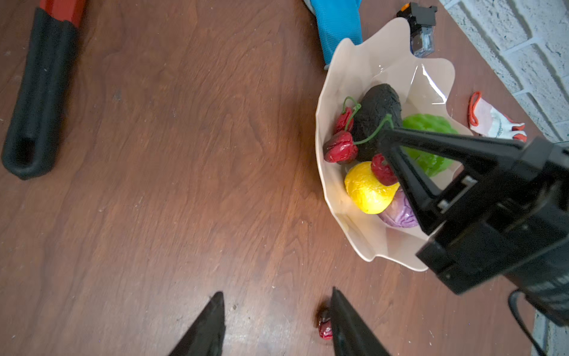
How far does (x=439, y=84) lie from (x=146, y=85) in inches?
13.45

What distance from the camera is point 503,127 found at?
0.47 meters

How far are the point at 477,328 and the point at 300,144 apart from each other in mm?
516

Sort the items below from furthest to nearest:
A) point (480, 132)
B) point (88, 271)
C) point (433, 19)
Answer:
point (480, 132), point (433, 19), point (88, 271)

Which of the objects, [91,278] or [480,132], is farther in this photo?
[480,132]

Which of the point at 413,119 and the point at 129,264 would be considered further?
the point at 413,119

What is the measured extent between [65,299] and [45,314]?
14 millimetres

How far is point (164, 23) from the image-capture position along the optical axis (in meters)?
0.19

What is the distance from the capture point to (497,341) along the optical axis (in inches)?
17.41

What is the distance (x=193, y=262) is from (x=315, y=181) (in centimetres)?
15.7

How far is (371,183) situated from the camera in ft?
0.67

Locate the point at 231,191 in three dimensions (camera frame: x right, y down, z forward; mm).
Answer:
(-55, 13, 206)

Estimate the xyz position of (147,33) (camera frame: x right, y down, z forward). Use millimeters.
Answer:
(-123, -120, 181)

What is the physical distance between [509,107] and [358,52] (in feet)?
1.85

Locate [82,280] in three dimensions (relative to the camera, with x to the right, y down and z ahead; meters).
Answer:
(-0.159, 0.075, 0.152)

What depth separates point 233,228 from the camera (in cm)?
20.5

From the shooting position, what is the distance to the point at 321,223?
253 millimetres

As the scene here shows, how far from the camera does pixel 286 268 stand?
9.04 inches

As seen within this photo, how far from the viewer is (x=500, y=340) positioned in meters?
0.45

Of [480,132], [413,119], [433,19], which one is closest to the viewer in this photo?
[413,119]

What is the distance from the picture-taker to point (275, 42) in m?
0.24

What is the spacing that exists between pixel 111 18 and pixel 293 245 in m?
0.26

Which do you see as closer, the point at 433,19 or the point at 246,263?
the point at 246,263
